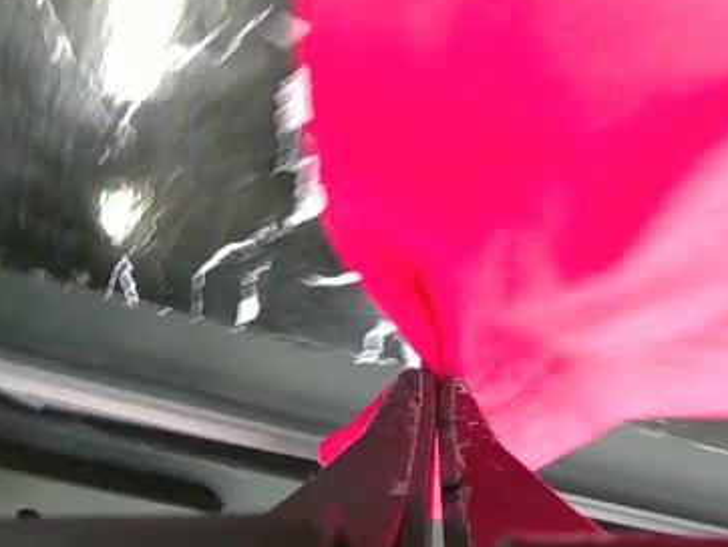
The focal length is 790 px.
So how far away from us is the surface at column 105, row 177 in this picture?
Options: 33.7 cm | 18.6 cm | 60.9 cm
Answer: 18.6 cm
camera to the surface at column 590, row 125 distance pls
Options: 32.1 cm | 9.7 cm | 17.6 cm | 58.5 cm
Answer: 17.6 cm
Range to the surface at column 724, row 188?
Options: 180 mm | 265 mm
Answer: 180 mm
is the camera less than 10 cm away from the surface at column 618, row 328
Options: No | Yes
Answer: No
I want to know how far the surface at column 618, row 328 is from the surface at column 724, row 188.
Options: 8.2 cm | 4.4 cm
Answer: 4.4 cm
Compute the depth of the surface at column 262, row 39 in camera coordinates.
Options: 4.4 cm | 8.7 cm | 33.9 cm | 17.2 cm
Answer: 17.2 cm
